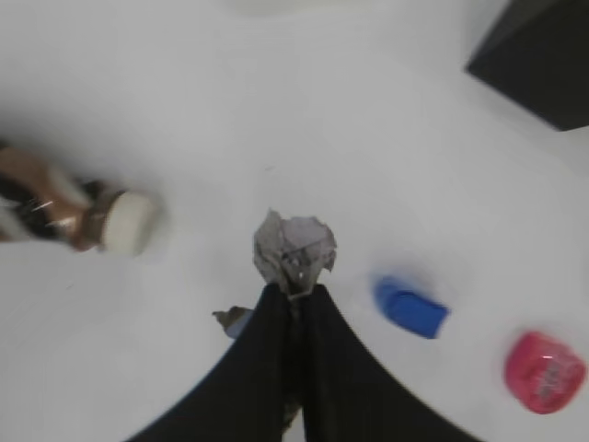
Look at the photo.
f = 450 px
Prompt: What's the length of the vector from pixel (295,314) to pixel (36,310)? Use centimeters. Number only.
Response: 23.0

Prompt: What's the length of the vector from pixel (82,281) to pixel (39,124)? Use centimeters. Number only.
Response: 9.6

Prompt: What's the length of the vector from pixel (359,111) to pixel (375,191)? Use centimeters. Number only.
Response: 4.8

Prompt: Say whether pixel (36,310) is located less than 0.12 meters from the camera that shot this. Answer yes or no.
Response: no

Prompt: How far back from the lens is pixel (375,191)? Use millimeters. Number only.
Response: 271

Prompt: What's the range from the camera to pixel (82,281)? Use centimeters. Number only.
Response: 27.2

